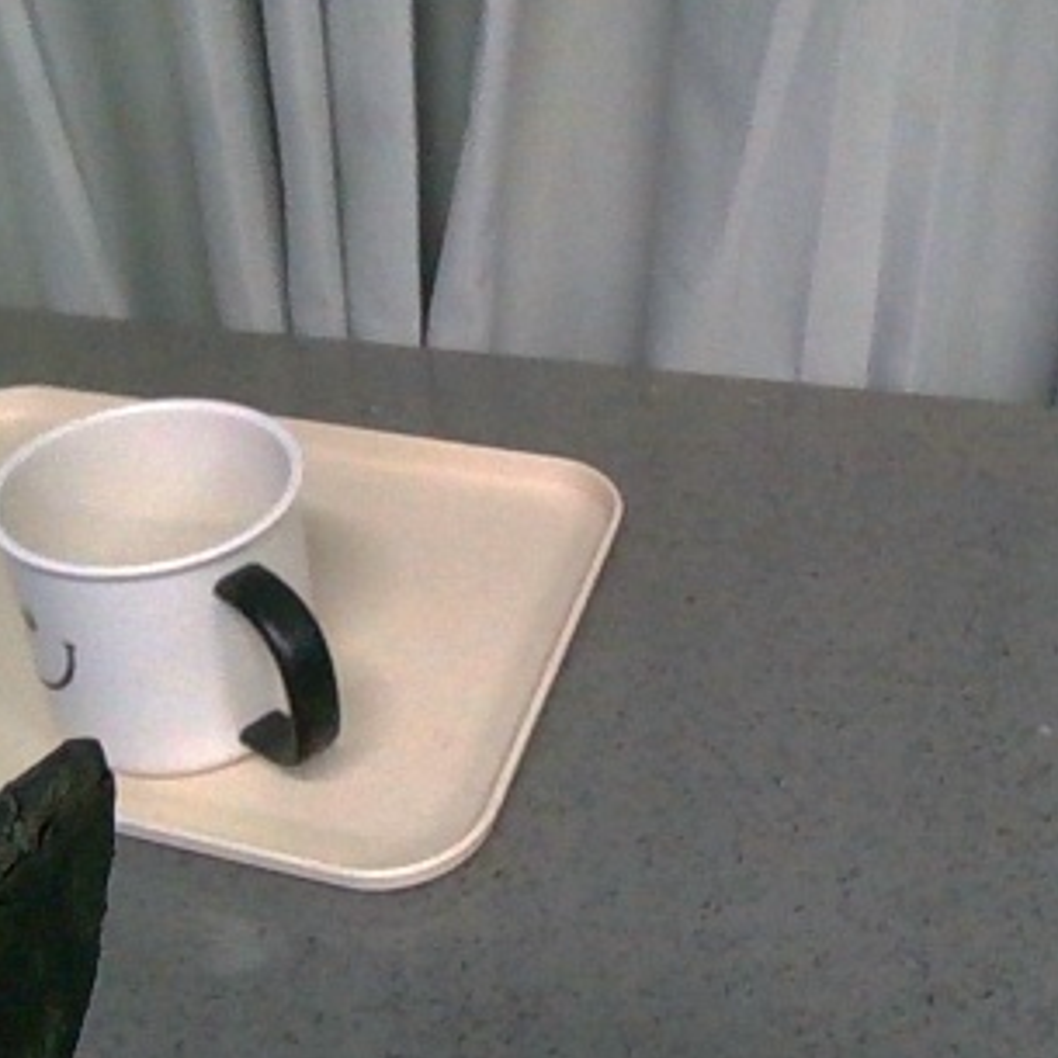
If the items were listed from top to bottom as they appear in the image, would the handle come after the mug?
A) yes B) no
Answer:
A) yes
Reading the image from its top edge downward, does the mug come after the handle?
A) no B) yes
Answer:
A) no
